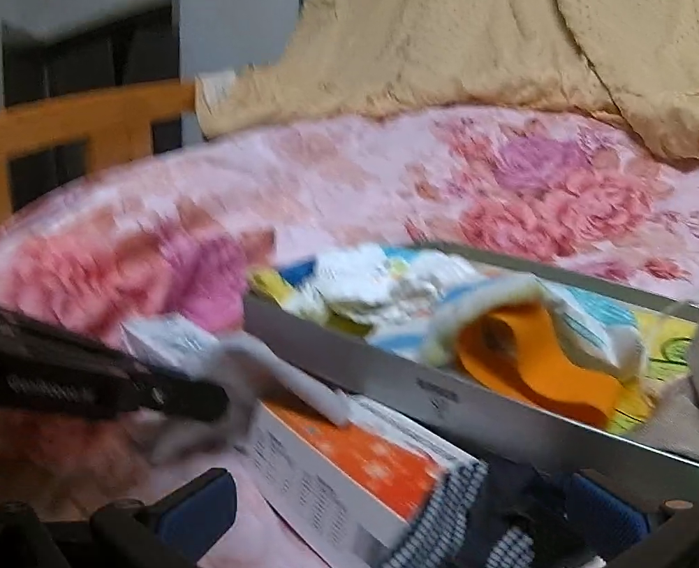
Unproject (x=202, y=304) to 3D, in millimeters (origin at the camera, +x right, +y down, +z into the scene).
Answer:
(-122, 15, 419)

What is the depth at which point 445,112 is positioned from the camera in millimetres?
781

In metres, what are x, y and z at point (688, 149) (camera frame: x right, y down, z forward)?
(0.454, -0.200, 0.584)

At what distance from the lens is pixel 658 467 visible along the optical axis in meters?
0.175

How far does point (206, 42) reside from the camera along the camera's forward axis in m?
1.488

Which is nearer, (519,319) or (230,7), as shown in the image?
(519,319)

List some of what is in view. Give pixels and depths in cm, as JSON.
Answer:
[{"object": "navy-and-white striped cloth", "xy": [445, 520], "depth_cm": 17.1}, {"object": "wooden bed rail", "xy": [47, 129], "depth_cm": 57.1}, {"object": "sock", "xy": [270, 374], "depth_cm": 24.1}]

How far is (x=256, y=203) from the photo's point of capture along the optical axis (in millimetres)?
558

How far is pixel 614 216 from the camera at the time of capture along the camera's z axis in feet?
1.924

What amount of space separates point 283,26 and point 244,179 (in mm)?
1013

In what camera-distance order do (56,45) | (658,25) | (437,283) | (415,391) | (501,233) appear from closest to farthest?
1. (415,391)
2. (437,283)
3. (501,233)
4. (658,25)
5. (56,45)

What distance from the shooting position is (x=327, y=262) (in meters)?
0.372

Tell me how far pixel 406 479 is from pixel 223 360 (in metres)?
0.101

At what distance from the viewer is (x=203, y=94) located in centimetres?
81.1

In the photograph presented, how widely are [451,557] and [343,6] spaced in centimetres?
117.2

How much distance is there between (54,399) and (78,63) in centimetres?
218.2

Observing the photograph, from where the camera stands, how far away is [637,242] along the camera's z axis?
1.754ft

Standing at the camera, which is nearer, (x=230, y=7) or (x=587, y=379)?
(x=587, y=379)
